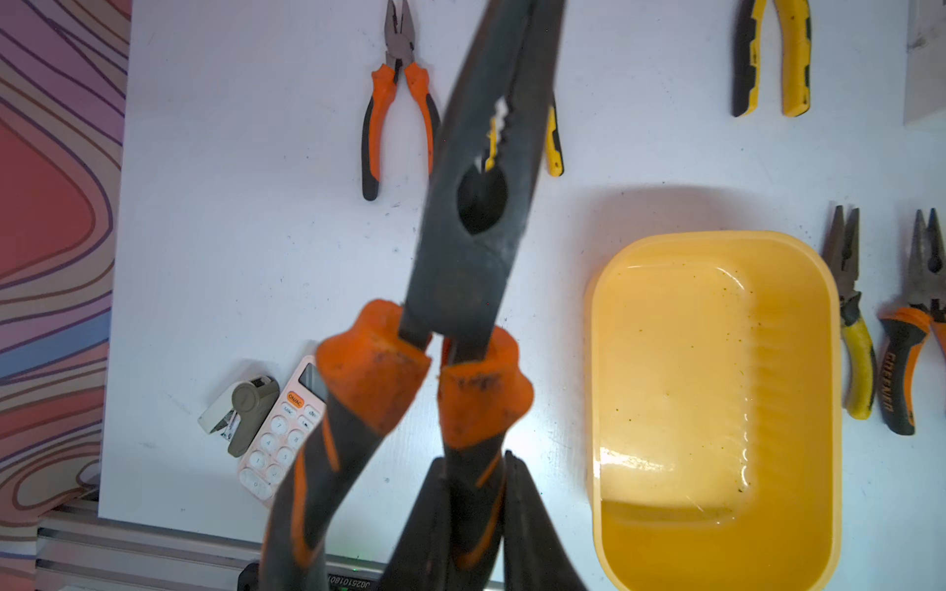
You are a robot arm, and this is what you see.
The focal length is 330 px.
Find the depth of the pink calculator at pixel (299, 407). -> 29.4 cm
